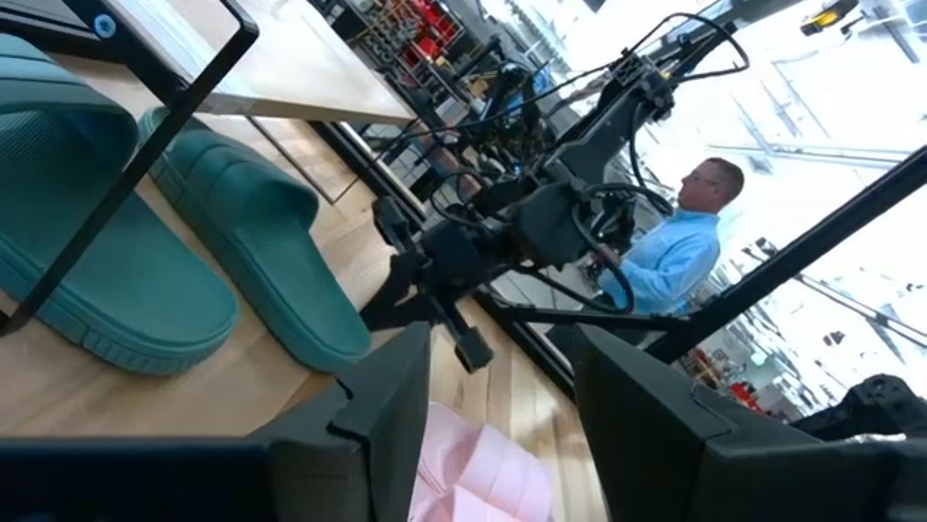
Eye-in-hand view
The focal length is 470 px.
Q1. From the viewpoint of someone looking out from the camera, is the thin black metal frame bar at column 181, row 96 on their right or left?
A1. Left.

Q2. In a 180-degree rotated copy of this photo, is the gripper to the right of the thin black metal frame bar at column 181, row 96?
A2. No.

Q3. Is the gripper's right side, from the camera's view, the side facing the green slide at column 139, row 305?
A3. No.

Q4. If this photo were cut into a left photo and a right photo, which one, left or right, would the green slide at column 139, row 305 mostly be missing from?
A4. Right.

